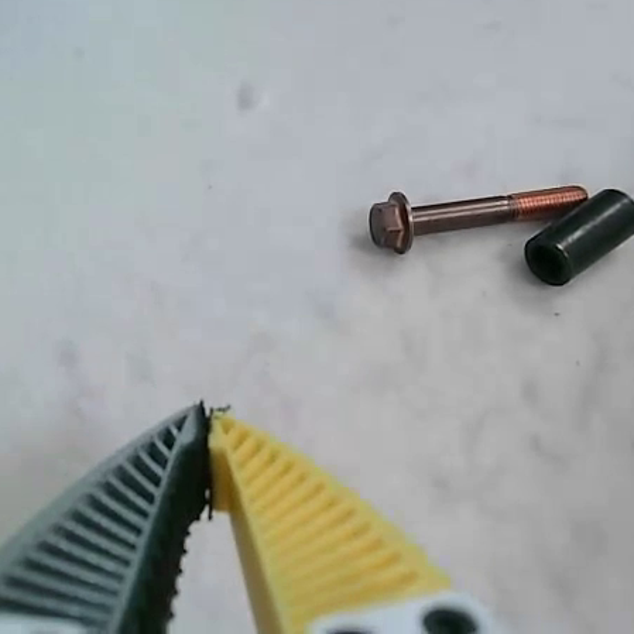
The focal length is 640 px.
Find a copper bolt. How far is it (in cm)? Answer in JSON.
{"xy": [396, 223], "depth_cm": 21.8}
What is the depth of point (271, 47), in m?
0.277
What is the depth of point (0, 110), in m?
0.275
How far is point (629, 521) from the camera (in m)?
0.175
